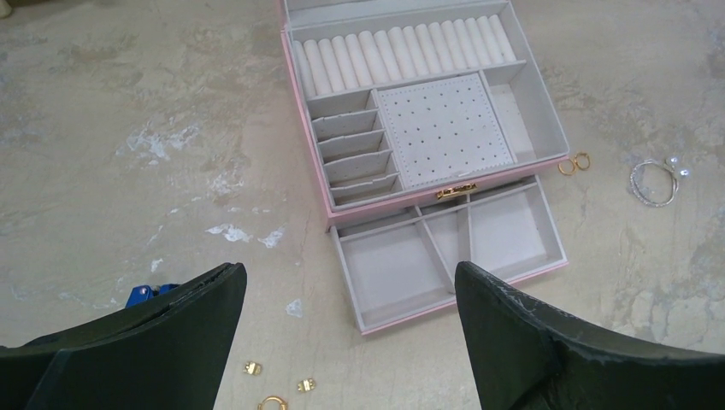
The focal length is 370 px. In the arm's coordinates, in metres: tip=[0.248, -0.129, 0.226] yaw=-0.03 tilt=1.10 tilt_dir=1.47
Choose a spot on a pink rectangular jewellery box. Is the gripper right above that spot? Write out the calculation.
Pink rectangular jewellery box: pixel (433, 131)
Spot straight below the gripper: (326, 292)
Error right in the picture: about 0.086 m
Error up in the picture: about 0.137 m
Picture right, in the arm's axes = (cos(yaw), sin(yaw)) = (cos(-0.03), sin(-0.03)) = (1.000, -0.030)
Picture up, in the arm's axes = (-sin(yaw), cos(yaw)) = (0.030, 1.000)
Move = error right * picture right + error up * picture up = 0.086 * (1.000, -0.030) + 0.137 * (0.030, 1.000) = (0.090, 0.134) m
Goal = tip + move = (0.248, -0.129) + (0.090, 0.134) = (0.338, 0.005) m
Length of the move = sqrt(0.090^2 + 0.134^2) = 0.161 m
Lined up (within 0.02 m)? 0.161 >= 0.02, so no
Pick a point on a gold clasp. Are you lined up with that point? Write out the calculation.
Gold clasp: pixel (456, 191)
Spot straight below the gripper: (326, 292)
Error right in the picture: about 0.107 m
Error up in the picture: about 0.085 m
Picture right, in the arm's axes = (cos(yaw), sin(yaw)) = (cos(-0.03), sin(-0.03)) = (1.000, -0.030)
Picture up, in the arm's axes = (-sin(yaw), cos(yaw)) = (0.030, 1.000)
Move = error right * picture right + error up * picture up = 0.107 * (1.000, -0.030) + 0.085 * (0.030, 1.000) = (0.110, 0.082) m
Goal = tip + move = (0.248, -0.129) + (0.110, 0.082) = (0.358, -0.047) m
Length of the move = sqrt(0.110^2 + 0.082^2) = 0.137 m
Lined up (within 0.02 m)? 0.137 >= 0.02, so no
